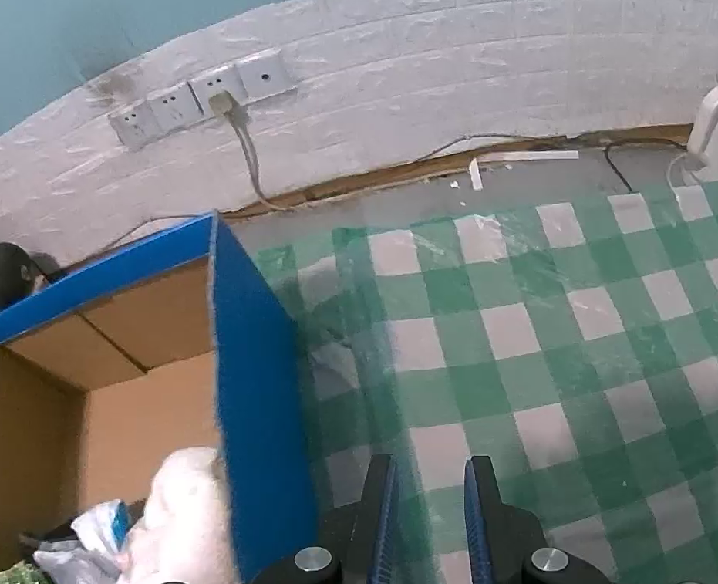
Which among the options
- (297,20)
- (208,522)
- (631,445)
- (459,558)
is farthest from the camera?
(297,20)

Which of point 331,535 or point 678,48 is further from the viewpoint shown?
point 678,48

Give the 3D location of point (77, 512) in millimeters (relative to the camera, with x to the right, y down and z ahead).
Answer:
(-216, 152, 278)

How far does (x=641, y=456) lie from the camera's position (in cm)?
22.0

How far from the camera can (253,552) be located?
0.14 metres

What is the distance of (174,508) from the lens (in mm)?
182

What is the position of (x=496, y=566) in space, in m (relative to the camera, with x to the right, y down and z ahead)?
(0.022, 0.046, 0.067)

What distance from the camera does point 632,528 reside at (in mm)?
197

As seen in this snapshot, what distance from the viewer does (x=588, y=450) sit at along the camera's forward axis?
0.23 meters

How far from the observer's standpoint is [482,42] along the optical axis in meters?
0.69

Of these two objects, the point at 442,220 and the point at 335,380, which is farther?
the point at 442,220

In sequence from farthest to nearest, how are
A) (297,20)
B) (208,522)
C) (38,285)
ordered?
(38,285), (297,20), (208,522)

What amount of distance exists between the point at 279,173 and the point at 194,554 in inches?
31.80

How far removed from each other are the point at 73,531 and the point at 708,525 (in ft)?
1.29

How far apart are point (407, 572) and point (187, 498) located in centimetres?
11.4

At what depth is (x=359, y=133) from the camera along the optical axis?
0.83 meters

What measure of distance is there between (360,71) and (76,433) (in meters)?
0.67

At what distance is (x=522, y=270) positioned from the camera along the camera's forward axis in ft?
0.97

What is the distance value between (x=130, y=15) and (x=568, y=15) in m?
0.70

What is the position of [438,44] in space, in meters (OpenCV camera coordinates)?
(0.116, -0.412, 0.698)

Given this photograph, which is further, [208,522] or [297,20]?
[297,20]

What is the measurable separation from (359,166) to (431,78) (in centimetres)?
22.5

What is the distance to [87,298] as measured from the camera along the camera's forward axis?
0.26 meters
